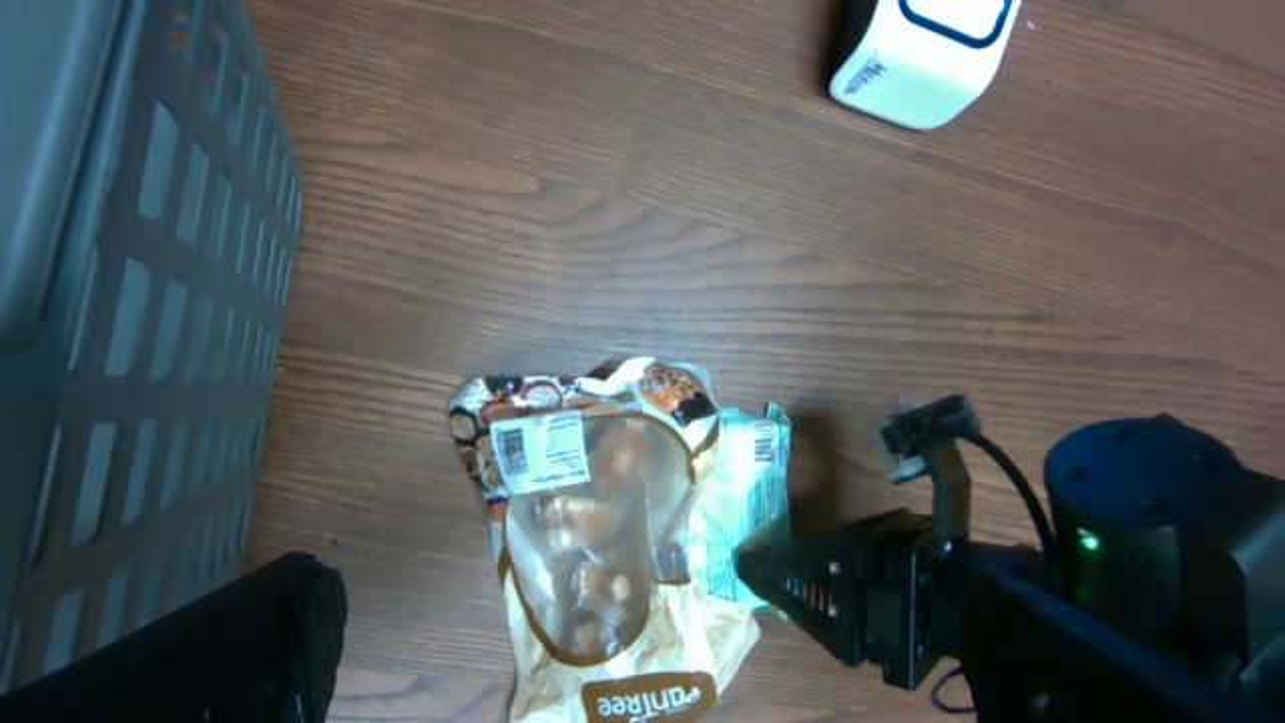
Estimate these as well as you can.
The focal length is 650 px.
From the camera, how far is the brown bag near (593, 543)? 372 millimetres
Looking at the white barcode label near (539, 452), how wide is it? 47 millimetres
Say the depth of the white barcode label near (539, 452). 340 millimetres
